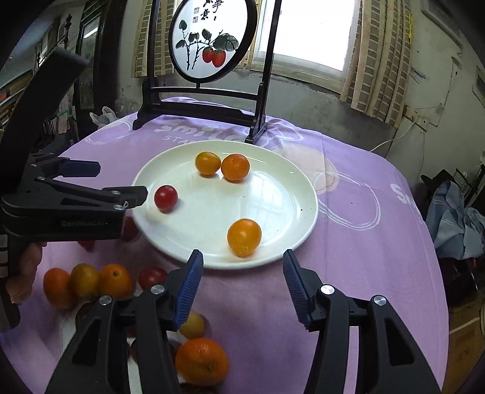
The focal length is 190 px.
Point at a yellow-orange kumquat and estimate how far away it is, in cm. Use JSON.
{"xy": [208, 163], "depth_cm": 28.0}
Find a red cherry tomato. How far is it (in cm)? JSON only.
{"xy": [166, 198], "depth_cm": 21.5}
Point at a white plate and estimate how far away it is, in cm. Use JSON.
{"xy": [288, 179], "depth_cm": 29.5}
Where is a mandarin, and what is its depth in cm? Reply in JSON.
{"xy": [202, 361], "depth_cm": 9.7}
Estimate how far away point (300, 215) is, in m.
0.25
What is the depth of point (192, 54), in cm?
34.2
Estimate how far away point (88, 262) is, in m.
0.16
